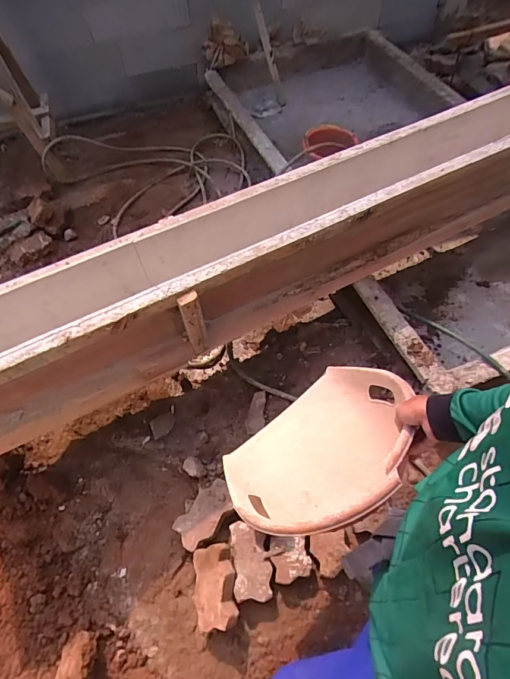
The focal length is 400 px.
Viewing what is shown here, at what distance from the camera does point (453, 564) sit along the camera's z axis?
0.957 feet

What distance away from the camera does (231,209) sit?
50.69 inches

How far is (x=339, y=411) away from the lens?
95.1 cm

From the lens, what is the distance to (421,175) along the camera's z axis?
1.272 metres

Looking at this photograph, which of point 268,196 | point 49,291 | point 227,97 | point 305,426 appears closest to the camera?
point 305,426

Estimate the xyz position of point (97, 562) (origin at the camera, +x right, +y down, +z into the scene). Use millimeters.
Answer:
(-528, 749, 1340)

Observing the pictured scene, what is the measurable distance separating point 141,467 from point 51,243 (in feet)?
4.024

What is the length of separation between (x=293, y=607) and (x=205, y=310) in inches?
36.83

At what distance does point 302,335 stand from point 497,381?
2.278 ft

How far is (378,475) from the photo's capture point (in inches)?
31.53

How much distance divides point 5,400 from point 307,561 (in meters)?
0.991

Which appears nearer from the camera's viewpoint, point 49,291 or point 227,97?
point 49,291

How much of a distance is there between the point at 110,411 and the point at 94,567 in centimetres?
52.4

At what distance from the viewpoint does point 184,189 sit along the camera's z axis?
2262mm

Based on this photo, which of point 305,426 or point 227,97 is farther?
point 227,97

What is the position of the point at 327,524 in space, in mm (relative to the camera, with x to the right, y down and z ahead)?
(118, 300, 647)

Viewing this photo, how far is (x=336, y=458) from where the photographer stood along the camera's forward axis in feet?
2.871

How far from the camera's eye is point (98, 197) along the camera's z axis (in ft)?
7.401

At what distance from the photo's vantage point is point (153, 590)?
1234mm

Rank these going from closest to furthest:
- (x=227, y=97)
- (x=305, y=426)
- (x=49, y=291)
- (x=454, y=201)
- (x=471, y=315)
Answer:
(x=305, y=426)
(x=49, y=291)
(x=454, y=201)
(x=471, y=315)
(x=227, y=97)

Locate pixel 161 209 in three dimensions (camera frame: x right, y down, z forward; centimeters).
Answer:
(-49.1, -68.1, 209.2)

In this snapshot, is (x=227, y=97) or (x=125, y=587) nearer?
(x=125, y=587)

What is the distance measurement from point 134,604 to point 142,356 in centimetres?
76.8
